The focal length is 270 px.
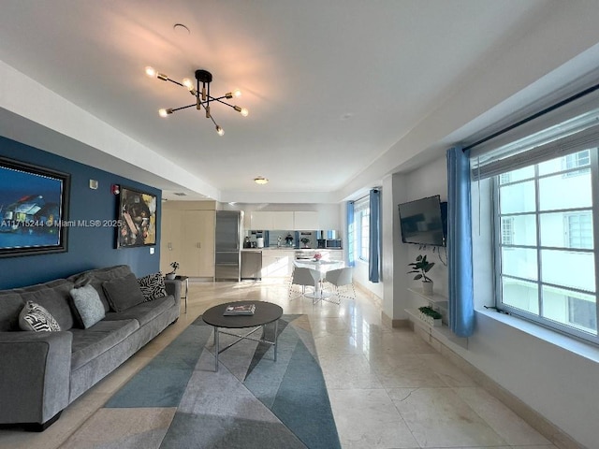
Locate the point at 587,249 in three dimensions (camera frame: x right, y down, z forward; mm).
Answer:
(1927, 166, 1786)

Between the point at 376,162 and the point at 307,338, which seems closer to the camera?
the point at 307,338

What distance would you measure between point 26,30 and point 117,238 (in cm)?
307

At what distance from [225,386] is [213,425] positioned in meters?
0.48

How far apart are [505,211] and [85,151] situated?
4.31 meters

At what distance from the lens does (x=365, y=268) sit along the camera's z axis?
6.22 meters

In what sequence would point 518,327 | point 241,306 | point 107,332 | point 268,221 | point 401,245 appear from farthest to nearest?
point 268,221 > point 401,245 > point 241,306 > point 107,332 > point 518,327

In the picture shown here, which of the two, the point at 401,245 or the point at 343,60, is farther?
the point at 401,245

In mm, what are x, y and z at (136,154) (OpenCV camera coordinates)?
(-2108, -900, 3443)

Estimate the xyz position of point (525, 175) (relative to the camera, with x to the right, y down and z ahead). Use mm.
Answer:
(1945, -423, 2295)

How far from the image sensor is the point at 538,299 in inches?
85.9

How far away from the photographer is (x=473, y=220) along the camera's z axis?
8.62 feet

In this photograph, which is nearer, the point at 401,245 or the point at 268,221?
the point at 401,245

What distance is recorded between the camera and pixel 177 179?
15.3ft

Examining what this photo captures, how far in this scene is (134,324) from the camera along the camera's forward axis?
2.84m

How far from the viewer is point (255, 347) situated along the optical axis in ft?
10.6

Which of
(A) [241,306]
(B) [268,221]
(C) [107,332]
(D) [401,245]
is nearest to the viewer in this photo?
(C) [107,332]

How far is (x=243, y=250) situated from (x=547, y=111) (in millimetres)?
6690

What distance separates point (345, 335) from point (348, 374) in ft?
3.34

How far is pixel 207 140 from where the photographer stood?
11.5ft

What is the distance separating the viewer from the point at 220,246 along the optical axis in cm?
732

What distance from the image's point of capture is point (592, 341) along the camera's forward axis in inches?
68.6

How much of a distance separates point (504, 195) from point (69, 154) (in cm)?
458
